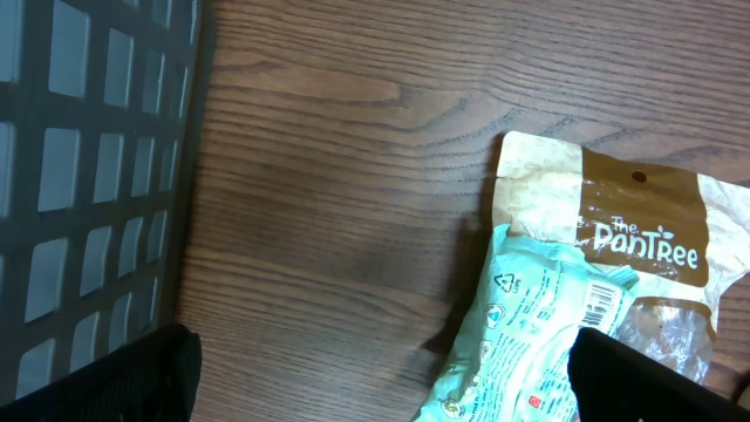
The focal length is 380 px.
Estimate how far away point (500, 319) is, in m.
0.182
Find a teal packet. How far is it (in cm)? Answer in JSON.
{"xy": [545, 294], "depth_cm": 18.0}
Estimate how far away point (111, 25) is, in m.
0.128
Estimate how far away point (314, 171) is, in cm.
23.4
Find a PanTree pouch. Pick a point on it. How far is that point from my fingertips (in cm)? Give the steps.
Where the fingertips would meet: pixel (372, 346), depth ≈ 9.5 cm
PanTree pouch: pixel (652, 217), depth ≈ 19.6 cm
Ahead = object depth − fingertip depth = 19.6 − 9.5 = 10.1 cm
Right of the fingertips ≈ 14.4 cm
Down from the fingertips ≈ -3.1 cm
Total distance = √(ahead² + right² + down²) = √(10.1² + 14.4² + (-3.1)²) = 17.9 cm
